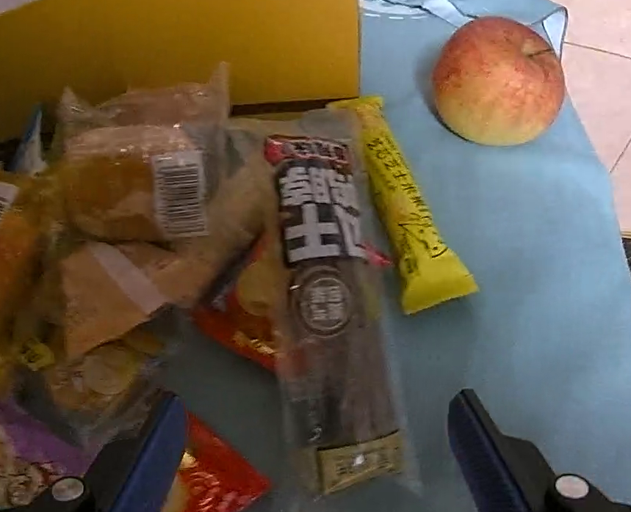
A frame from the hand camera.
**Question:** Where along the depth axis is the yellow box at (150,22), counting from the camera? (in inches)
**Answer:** 8.2 inches.

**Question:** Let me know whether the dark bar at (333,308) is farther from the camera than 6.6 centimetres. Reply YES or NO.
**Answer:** YES.

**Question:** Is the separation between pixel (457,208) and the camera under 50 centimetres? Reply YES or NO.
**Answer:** YES.

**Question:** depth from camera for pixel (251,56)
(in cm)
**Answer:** 23.3 centimetres.

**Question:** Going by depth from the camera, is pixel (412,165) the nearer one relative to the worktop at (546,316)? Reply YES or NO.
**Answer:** NO.

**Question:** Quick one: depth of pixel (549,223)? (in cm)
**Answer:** 22.8 centimetres.

